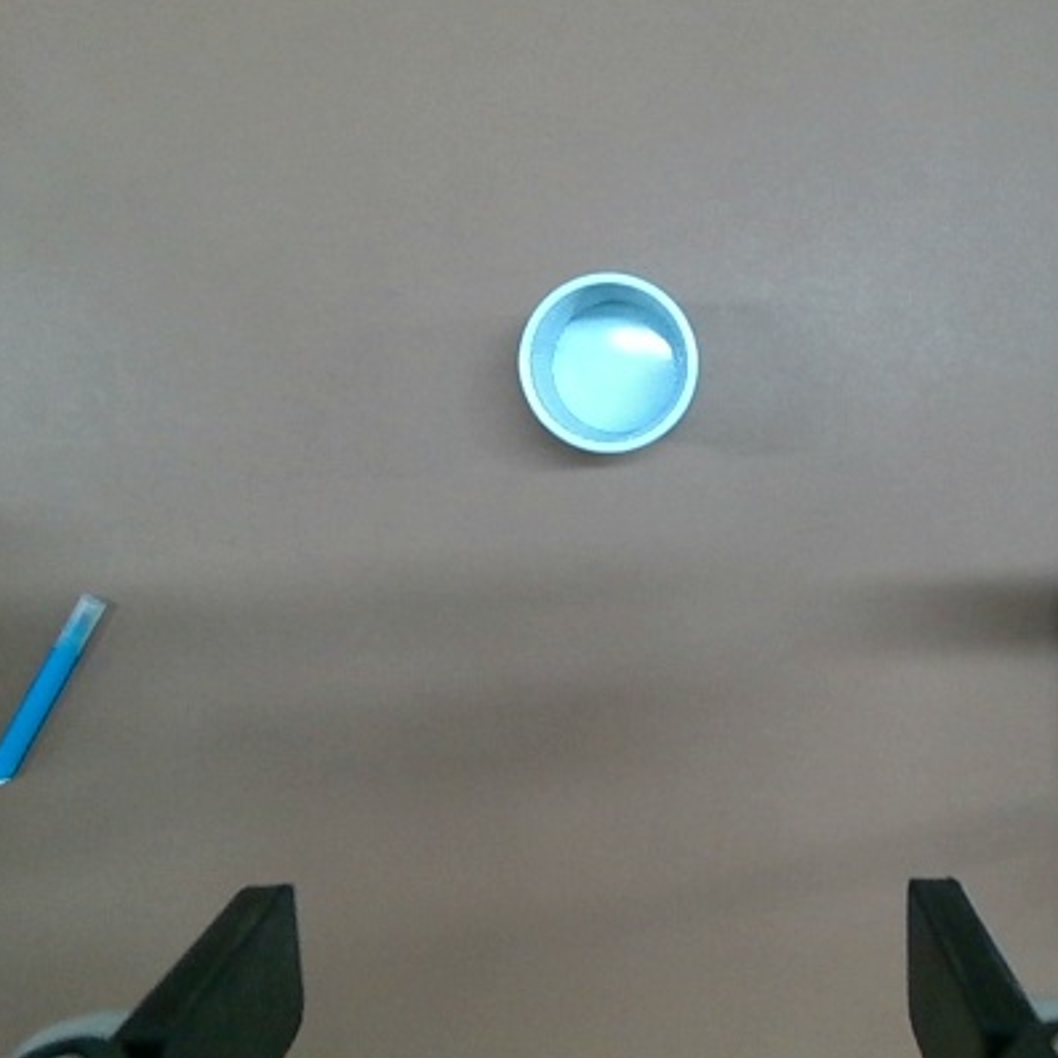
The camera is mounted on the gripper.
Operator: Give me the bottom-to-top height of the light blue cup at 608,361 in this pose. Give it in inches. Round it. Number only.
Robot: 3
